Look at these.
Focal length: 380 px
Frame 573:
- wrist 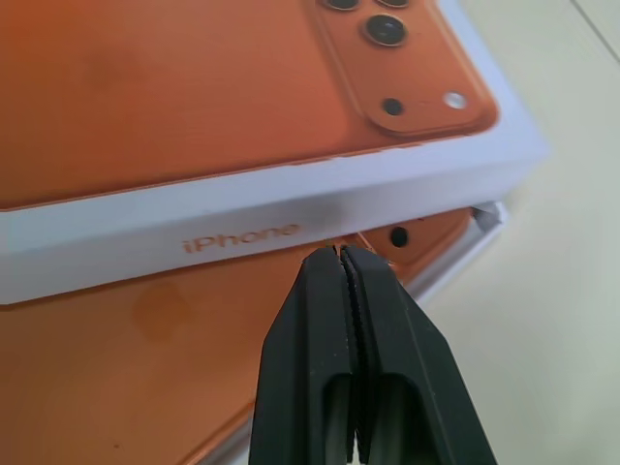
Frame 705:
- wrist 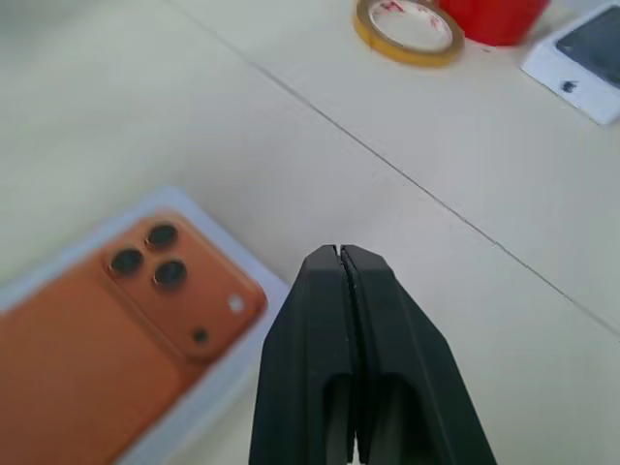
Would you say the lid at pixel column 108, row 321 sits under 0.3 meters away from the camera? Yes.
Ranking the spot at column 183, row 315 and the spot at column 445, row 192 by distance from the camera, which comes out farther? The spot at column 445, row 192.
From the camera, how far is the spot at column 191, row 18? 0.34 meters.
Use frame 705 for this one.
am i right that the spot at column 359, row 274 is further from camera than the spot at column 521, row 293 No.
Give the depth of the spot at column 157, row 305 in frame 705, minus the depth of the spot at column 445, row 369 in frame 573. 0.11 meters.
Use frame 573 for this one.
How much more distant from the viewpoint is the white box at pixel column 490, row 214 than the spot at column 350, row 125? 0.04 meters.
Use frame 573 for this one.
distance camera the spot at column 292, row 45 0.12 meters.
